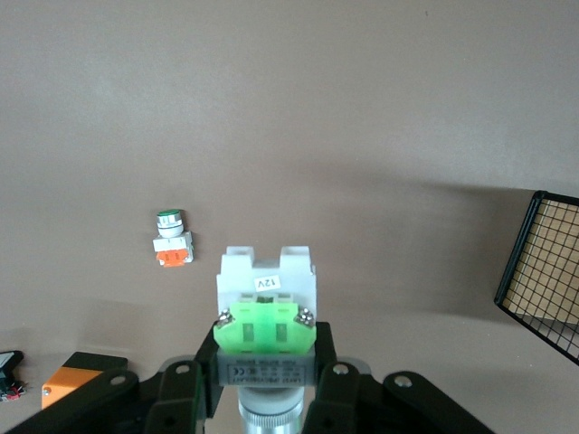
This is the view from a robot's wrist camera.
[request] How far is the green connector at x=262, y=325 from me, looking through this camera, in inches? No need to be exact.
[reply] 5 in
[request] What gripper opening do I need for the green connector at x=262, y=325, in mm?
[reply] 21 mm
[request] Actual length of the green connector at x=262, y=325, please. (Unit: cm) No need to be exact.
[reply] 4 cm
